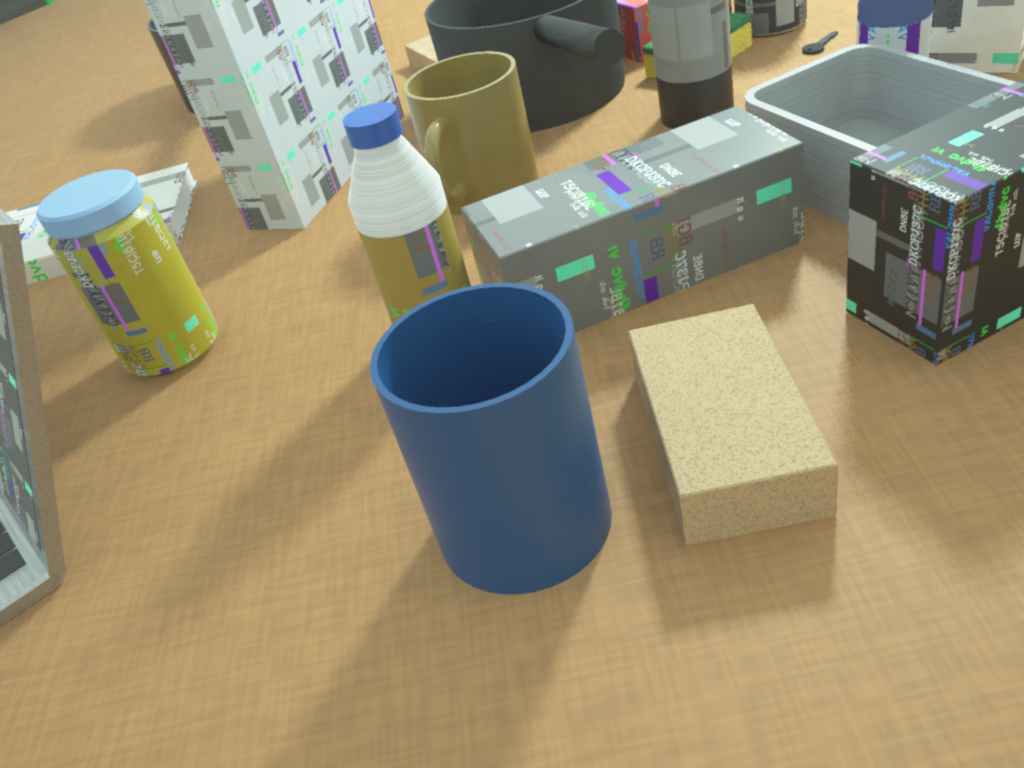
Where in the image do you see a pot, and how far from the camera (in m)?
(541, 65), 0.743 m

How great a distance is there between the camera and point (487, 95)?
0.630m

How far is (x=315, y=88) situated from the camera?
2.406ft

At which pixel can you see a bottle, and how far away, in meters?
[400, 213], 0.487 meters

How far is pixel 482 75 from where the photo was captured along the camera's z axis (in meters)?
0.696

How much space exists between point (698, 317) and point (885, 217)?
0.103 m

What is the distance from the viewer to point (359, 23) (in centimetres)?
79.0

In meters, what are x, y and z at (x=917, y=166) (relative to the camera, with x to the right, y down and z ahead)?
(0.194, -0.104, 0.426)

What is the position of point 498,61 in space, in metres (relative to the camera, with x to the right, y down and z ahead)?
(-0.010, -0.246, 0.679)

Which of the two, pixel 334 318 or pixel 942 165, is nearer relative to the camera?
pixel 942 165

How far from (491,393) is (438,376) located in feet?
0.103

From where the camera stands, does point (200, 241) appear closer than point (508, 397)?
No

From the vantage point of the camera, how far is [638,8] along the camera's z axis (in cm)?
82.0

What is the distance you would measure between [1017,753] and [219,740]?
0.305 metres

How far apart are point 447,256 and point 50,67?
1108 mm

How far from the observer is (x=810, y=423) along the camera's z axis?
0.397 meters

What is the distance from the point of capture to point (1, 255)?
39.2 centimetres

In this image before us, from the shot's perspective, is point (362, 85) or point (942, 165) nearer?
point (942, 165)

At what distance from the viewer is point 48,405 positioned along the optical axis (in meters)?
0.605
